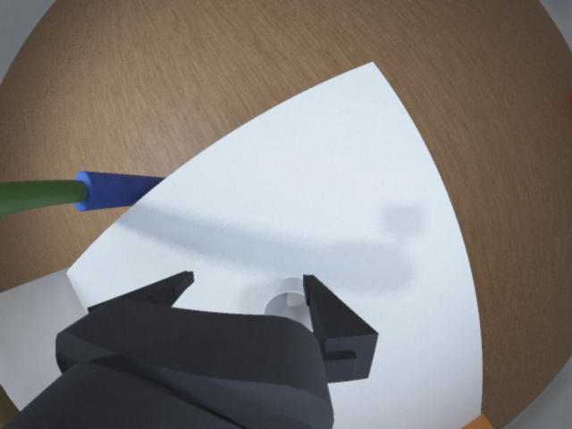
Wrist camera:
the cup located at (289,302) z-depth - 0.362 m
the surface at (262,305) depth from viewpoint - 0.370 m
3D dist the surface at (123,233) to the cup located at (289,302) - 0.349 m
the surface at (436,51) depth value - 0.842 m
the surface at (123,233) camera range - 0.374 m
